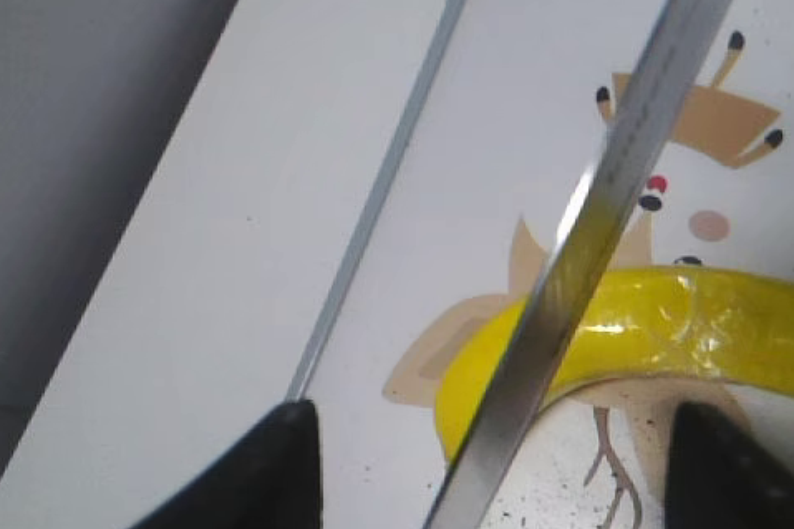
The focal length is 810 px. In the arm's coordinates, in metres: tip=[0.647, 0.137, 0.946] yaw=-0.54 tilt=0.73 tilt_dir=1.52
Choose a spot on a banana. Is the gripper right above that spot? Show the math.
Banana: pixel (788, 340)
Going straight down, the gripper lands at: (682, 477)
Gap right in the picture: about 0.038 m
Gap up in the picture: about 0.038 m
Picture right, in the arm's axes = (cos(yaw), sin(yaw)) = (cos(-0.54), sin(-0.54)) = (0.858, -0.514)
Picture up, in the arm's axes = (-sin(yaw), cos(yaw)) = (0.514, 0.858)
Move = gap right * picture right + gap up * picture up = 0.038 * (0.858, -0.514) + 0.038 * (0.514, 0.858) = (0.052, 0.013) m
Target = tip + move = (0.647, 0.137) + (0.052, 0.013) = (0.699, 0.150) m
Length of the move = sqrt(0.052^2 + 0.013^2) = 0.054 m
Lined up (within 0.02 m)? 0.054 >= 0.02, so no
